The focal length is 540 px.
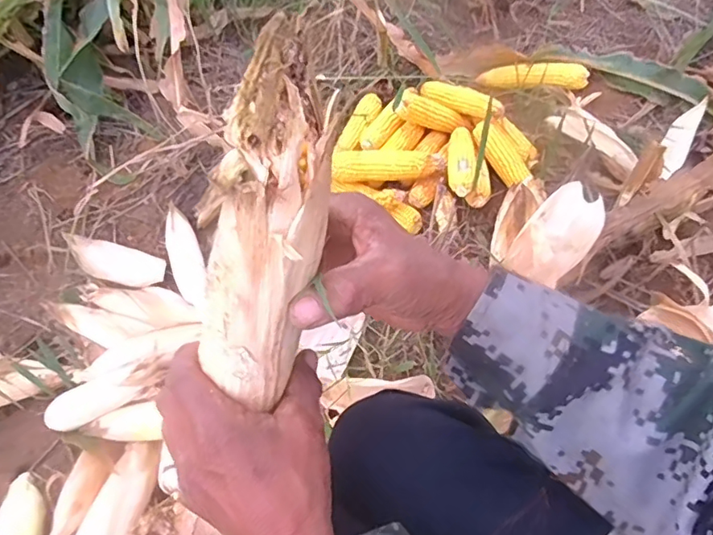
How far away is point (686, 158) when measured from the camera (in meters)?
1.10

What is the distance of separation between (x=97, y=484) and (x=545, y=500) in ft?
2.30

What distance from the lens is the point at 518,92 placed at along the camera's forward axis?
3.857 feet

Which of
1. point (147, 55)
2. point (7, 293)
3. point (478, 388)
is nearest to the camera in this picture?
point (478, 388)

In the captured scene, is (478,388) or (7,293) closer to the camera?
(478,388)

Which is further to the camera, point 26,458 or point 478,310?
point 26,458

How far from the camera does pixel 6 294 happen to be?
3.559ft

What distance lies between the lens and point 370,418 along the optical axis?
0.45 meters

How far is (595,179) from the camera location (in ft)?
3.37

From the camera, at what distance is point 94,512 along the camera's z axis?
2.600 ft

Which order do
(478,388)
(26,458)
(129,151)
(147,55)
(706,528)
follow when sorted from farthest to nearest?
(147,55), (129,151), (26,458), (478,388), (706,528)

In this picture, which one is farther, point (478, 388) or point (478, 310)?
point (478, 388)

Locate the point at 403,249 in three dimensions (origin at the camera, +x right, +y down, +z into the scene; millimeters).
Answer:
(29, -11, 323)

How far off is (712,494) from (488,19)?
127.4 centimetres

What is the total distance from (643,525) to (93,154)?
1206 millimetres

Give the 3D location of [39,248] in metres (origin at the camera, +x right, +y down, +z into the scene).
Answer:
(-0.636, -0.038, 1.092)

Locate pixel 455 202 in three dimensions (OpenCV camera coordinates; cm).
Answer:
(19.3, -12.7, 104.2)

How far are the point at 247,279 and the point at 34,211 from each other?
3.453 ft

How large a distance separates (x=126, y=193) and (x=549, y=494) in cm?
101.1

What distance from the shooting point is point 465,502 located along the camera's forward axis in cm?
40.2

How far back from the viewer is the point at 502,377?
35.9 cm

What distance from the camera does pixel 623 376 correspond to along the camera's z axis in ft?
1.08

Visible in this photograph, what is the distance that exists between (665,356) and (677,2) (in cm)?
137.2
